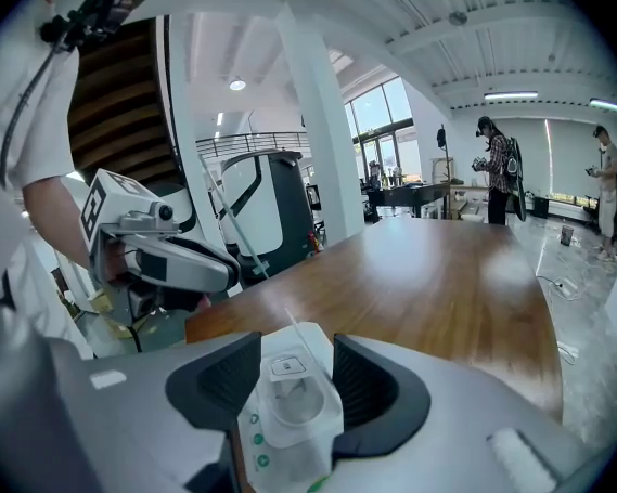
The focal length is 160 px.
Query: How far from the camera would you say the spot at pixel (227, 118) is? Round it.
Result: About 4.9 m
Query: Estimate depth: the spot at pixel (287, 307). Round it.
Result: About 0.3 m
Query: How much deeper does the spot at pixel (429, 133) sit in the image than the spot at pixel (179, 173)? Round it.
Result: About 2.0 m
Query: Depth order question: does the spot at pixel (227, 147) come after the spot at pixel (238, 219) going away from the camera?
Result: Yes
